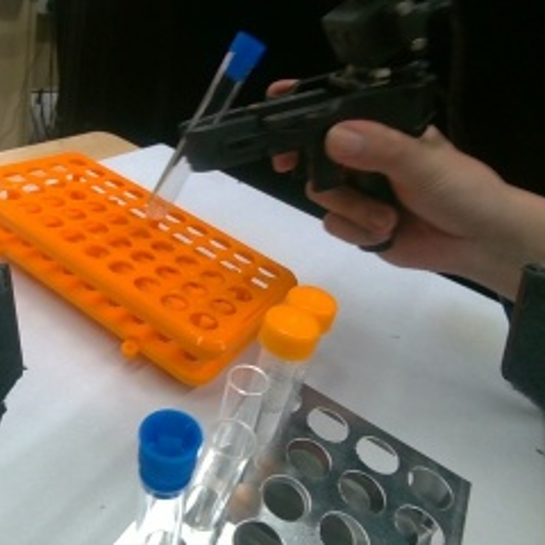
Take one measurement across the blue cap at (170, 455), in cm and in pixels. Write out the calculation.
Physical size ≈ 2.1 cm
Edge pixels: (170, 409), (170, 493)
Apparent size = 493 - 409 = 84 px
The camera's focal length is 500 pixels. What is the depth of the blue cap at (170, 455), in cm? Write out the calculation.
Depth = focal length · physical size / apparent size = 500 · 2.1 / 84 = 12.5 cm
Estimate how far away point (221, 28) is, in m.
1.219
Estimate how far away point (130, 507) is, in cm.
24.3
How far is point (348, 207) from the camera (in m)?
0.303
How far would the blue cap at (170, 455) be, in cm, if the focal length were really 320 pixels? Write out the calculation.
Depth = focal length · physical size / apparent size = 320 · 2.1 / 84 = 8.0 cm
